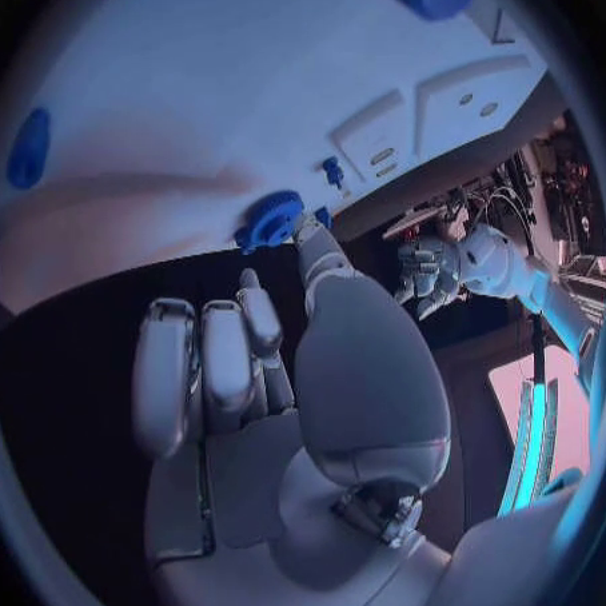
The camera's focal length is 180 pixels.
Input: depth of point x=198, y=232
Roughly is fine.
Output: Roughly 0.14 m
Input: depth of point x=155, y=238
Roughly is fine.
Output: Roughly 0.11 m
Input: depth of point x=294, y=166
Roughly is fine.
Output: Roughly 0.12 m
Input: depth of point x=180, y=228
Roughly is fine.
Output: Roughly 0.12 m
